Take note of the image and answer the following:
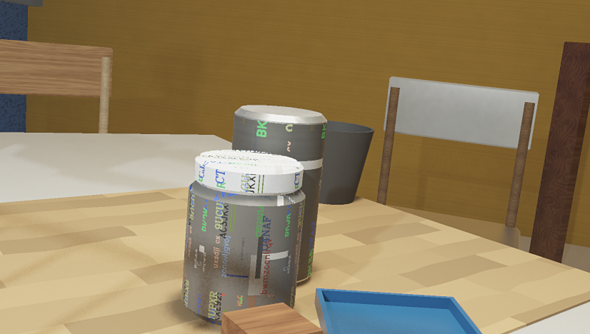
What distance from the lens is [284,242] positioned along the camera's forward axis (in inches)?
15.44

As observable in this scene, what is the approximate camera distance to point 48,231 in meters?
0.541

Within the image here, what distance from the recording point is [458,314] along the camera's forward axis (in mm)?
430

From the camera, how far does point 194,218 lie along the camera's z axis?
0.393m

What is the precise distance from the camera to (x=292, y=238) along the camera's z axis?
39.7 cm

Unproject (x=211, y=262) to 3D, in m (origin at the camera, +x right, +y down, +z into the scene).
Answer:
(-0.049, 0.056, 0.387)

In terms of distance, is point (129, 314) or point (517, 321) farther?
point (517, 321)

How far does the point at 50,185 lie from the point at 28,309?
32.3 centimetres

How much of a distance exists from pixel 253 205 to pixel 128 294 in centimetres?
11.7

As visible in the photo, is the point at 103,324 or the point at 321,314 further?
the point at 321,314

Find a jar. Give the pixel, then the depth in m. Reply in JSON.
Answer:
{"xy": [242, 233], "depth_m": 0.380}

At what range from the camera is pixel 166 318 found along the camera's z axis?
400mm

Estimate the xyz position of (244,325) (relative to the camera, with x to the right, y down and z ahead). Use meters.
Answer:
(-0.024, 0.076, 0.318)

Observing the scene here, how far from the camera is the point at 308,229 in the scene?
18.40 inches

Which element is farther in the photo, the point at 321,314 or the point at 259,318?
the point at 321,314

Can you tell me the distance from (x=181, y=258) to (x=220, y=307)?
12.6 cm

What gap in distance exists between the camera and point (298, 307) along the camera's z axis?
0.437 metres

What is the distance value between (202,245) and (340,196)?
0.348 metres
